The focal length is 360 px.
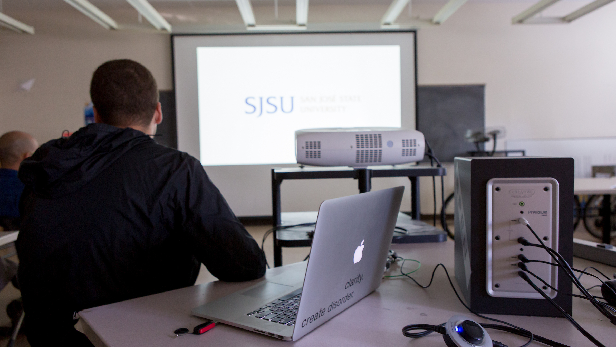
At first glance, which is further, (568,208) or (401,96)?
(401,96)

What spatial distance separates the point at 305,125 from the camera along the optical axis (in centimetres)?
425

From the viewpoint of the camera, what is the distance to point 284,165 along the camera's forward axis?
13.9 feet

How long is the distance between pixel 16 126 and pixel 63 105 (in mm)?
631

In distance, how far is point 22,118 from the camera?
4.30 m

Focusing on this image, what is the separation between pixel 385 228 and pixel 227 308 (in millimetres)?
382

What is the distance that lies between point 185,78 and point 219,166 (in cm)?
107

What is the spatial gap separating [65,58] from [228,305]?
466 cm

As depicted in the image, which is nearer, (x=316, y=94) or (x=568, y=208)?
(x=568, y=208)

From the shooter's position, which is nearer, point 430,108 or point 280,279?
point 280,279

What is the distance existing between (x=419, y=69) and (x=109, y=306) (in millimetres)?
4241

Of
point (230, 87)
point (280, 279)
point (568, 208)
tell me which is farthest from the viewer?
point (230, 87)

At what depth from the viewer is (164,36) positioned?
4.23 meters

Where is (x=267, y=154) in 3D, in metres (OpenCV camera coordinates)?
(-0.48, -0.22, 4.29)

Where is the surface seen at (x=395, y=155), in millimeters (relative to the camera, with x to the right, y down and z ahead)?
(316, -64, 1319)

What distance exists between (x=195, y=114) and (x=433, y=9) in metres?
3.09

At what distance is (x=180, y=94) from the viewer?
165 inches

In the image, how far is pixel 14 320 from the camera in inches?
76.4

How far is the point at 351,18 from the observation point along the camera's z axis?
172 inches

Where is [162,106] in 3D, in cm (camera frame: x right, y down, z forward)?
(-167, -77, 419)

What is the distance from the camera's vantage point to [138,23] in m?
4.25

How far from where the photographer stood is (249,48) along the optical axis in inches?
165

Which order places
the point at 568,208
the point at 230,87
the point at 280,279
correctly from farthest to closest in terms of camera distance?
the point at 230,87 → the point at 280,279 → the point at 568,208
